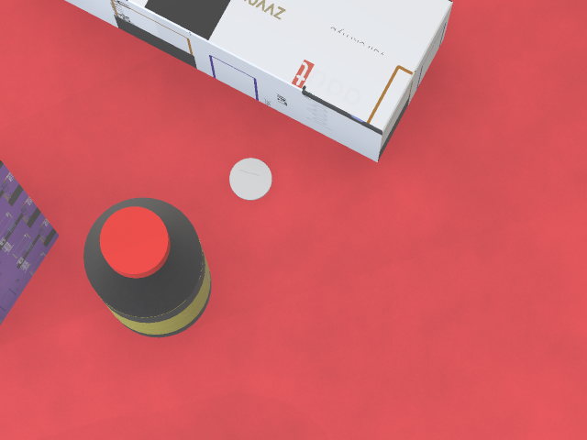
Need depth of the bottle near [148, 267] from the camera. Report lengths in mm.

886

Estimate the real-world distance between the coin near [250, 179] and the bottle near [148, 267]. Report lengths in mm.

164

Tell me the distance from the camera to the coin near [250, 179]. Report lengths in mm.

1039

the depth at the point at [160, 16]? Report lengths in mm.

977

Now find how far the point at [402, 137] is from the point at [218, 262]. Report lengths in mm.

114

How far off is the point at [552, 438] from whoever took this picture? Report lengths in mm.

1018

